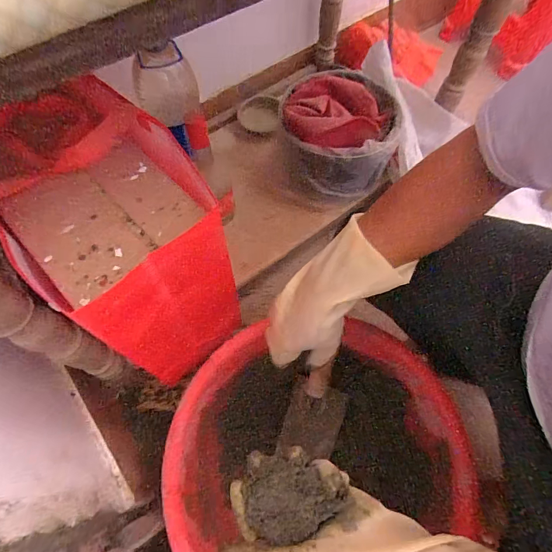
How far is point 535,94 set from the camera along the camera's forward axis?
28.4 centimetres

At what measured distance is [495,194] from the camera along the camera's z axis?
0.392 metres

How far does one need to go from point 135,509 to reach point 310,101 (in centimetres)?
72.1

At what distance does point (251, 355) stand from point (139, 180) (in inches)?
13.07

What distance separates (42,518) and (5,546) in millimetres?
61

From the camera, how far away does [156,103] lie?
80.2 centimetres

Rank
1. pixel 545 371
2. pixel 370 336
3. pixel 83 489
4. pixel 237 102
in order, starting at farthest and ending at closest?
pixel 237 102 > pixel 370 336 > pixel 83 489 > pixel 545 371

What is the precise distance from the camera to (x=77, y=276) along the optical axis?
33.7 cm

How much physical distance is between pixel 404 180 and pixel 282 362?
0.892 feet

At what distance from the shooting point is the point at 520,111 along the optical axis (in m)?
0.298

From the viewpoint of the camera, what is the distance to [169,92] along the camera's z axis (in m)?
0.774

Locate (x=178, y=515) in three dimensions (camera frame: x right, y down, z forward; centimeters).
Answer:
(-13.4, 33.1, 49.1)

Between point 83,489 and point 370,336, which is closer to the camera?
point 83,489

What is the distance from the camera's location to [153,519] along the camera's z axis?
498mm

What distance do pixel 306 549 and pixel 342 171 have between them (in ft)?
1.887

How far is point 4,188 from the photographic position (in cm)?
35.4

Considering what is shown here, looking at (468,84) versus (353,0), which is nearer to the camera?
(468,84)

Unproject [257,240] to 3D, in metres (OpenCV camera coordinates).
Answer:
(-0.039, -0.074, 0.747)

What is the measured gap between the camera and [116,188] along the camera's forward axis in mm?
390

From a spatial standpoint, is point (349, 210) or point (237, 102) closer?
point (349, 210)

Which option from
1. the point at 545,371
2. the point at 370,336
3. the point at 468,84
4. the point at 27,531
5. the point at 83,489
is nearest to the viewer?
the point at 27,531

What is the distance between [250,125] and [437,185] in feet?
2.192

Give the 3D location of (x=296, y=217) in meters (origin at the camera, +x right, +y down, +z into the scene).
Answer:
(0.043, -0.124, 0.759)
